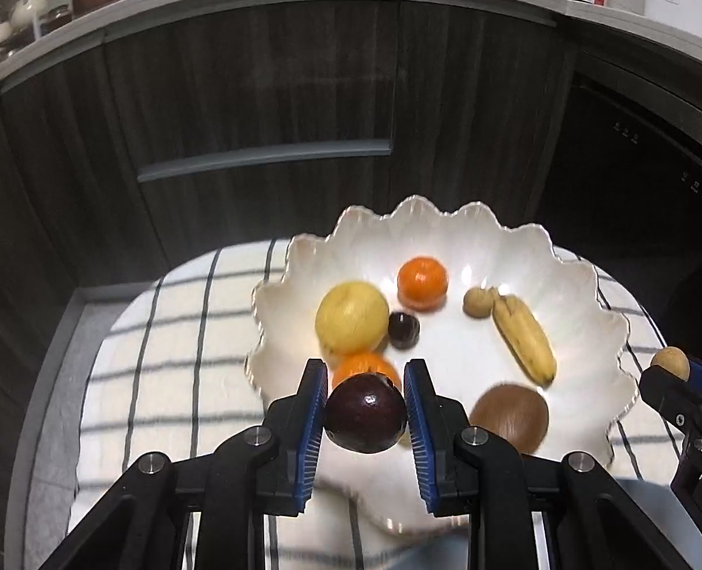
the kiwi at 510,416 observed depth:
19.0 cm
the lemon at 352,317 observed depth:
24.9 cm
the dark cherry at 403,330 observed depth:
27.7 cm
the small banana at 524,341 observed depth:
26.3 cm
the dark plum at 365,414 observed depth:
10.0 cm
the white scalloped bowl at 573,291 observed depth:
27.1 cm
